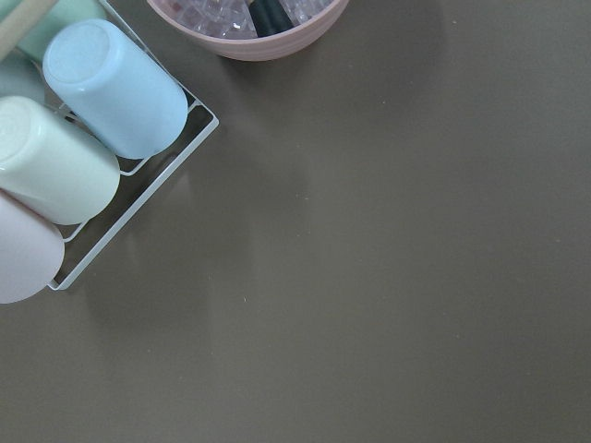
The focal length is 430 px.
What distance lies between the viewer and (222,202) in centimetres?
41.2

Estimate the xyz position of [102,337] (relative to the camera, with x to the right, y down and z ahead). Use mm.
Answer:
(-184, 108, 407)

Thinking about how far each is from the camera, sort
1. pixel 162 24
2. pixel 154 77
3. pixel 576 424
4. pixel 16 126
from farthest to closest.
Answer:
pixel 162 24, pixel 576 424, pixel 154 77, pixel 16 126

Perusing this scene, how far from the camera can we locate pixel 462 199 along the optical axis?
0.39 meters

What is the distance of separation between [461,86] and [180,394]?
1.277 ft

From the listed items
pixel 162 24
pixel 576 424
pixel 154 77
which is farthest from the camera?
pixel 162 24

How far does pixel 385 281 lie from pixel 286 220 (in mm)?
107

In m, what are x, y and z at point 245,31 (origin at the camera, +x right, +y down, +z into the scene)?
(-0.045, -0.170, 0.379)

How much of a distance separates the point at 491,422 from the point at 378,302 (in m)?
0.14

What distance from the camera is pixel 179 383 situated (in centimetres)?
39.6

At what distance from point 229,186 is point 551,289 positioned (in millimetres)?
307

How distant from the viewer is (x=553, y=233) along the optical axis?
1.259 feet

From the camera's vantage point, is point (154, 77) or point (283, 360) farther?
point (283, 360)

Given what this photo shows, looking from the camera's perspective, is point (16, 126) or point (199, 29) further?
point (199, 29)

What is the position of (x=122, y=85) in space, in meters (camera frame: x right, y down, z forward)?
(-0.112, -0.090, 0.277)

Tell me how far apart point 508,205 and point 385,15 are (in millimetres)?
217

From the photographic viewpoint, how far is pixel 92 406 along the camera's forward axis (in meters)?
0.40

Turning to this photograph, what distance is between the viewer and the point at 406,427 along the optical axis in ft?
1.23

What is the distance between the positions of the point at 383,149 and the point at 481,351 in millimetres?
201

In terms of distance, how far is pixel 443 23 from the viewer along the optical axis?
0.41 meters

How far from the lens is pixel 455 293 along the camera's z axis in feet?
1.26

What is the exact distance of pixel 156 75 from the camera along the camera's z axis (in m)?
0.30

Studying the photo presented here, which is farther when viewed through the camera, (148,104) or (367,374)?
(367,374)
